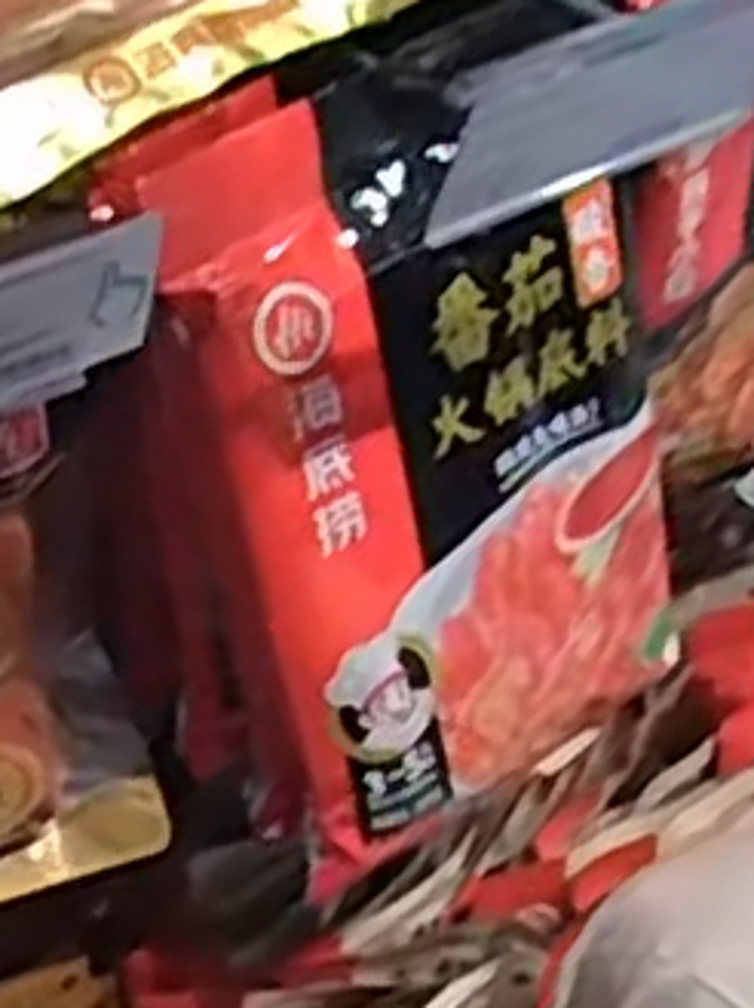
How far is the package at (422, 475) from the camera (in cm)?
53.0
